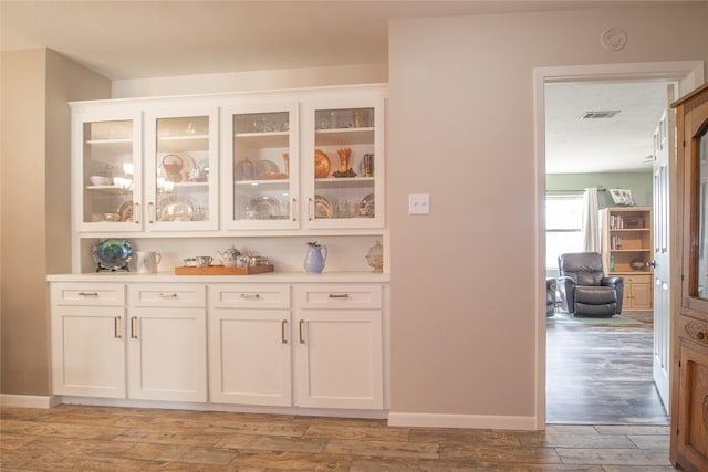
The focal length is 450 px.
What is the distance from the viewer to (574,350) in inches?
178

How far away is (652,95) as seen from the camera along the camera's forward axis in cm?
411

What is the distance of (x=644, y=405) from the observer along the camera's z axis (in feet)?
9.72

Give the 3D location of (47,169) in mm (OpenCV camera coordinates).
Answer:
(-2087, -451, 3033)

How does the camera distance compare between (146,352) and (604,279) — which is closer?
(146,352)

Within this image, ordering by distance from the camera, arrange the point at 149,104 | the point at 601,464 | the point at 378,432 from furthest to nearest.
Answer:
1. the point at 149,104
2. the point at 378,432
3. the point at 601,464

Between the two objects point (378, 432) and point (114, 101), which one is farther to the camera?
point (114, 101)

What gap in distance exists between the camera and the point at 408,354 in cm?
265

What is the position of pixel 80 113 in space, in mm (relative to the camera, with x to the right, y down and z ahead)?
(-1966, -882, 3203)

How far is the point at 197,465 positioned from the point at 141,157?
81.1 inches

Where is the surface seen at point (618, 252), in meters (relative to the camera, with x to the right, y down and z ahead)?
(4.71, 0.30, 7.94)

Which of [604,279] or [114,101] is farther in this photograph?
[604,279]

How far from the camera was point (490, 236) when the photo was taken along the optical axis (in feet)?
8.53

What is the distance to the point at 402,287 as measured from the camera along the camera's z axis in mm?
2662

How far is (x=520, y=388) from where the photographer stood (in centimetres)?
258

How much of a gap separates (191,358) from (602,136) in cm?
540

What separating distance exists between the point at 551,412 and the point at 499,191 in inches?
57.8

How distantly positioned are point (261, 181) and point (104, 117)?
4.09 ft

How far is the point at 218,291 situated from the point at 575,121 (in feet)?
13.9

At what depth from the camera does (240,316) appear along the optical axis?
2.84 meters

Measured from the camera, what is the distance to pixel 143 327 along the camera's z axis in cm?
296

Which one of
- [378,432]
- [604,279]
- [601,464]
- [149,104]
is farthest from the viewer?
[604,279]

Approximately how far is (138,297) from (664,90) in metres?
4.65
